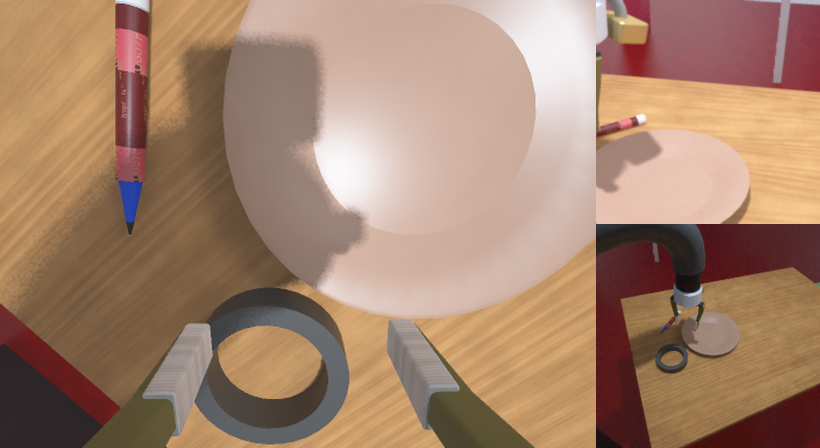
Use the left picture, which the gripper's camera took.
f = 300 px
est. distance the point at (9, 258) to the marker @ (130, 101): 14.0 centimeters
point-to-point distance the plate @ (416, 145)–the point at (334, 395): 16.1 centimeters
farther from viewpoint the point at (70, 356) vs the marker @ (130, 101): the point at (70, 356)
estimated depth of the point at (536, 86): 16.5 centimeters
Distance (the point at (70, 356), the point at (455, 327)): 27.1 centimeters
